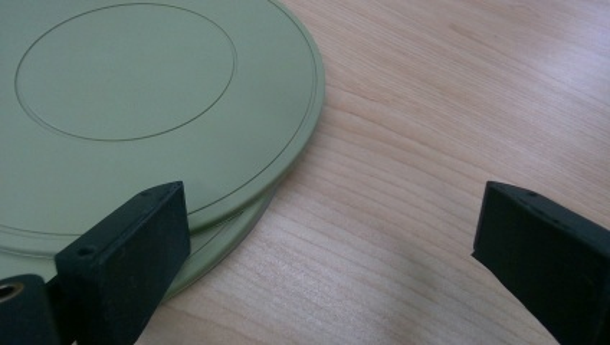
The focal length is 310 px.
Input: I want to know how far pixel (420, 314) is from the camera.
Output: Its depth is about 10.7 cm.
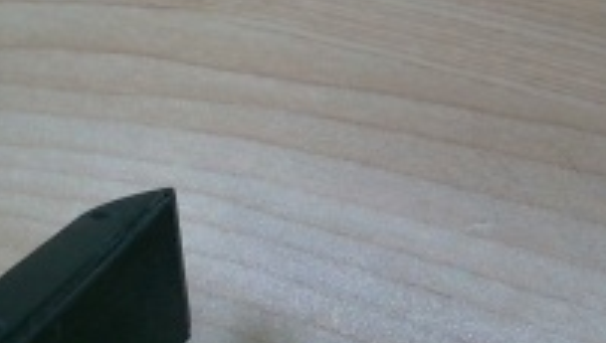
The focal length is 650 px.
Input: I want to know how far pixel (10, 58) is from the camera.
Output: Its depth is about 15.5 cm.
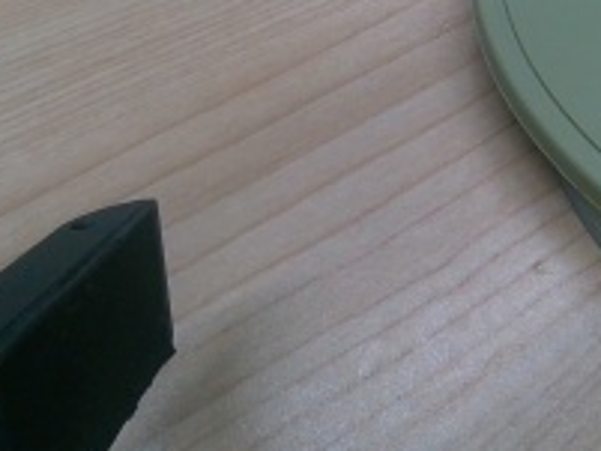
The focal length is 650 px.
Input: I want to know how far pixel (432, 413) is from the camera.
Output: Its depth is about 10.5 cm.
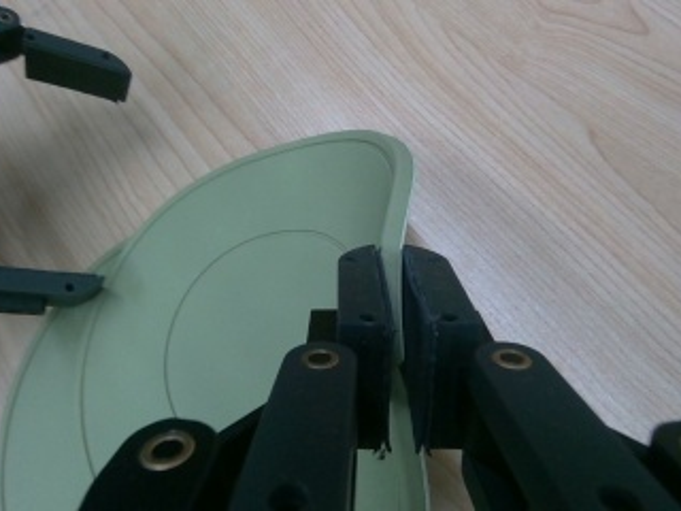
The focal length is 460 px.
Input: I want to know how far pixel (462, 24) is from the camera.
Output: Its depth is about 20.8 cm.
